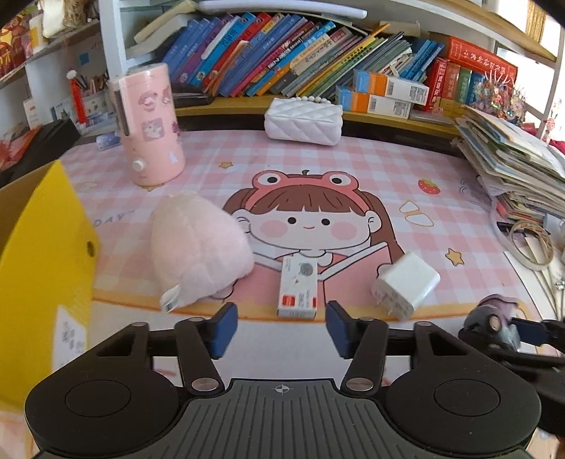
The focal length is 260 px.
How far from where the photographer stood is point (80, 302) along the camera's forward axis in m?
0.183

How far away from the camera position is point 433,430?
0.128 ft

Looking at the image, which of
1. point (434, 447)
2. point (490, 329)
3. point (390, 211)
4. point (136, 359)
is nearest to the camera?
point (434, 447)

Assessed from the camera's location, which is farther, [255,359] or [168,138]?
[168,138]

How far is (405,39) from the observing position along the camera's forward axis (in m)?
0.389

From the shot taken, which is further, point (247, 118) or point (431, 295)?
point (247, 118)

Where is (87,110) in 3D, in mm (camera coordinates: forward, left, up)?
(542, 580, 396)

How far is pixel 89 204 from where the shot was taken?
0.307 metres

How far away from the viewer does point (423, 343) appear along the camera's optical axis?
75 mm

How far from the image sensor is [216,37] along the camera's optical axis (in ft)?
1.258

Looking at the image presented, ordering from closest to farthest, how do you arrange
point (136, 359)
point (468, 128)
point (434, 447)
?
point (434, 447)
point (136, 359)
point (468, 128)

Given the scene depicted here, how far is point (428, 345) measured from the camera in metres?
0.073

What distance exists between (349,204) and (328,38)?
352 mm

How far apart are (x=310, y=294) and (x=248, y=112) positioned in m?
0.391

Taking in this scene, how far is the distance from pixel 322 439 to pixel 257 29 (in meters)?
0.564

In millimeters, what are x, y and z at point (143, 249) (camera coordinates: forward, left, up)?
(251, 149, -6)

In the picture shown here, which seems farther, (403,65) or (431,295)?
(403,65)

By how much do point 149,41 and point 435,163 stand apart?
594 millimetres

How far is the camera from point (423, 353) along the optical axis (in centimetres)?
6.9

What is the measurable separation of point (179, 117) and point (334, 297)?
0.477m

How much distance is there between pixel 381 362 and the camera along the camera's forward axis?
0.068 m

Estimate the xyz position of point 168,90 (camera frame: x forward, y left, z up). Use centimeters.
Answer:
(26.7, 14.5, 19.2)

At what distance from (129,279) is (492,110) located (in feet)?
2.224
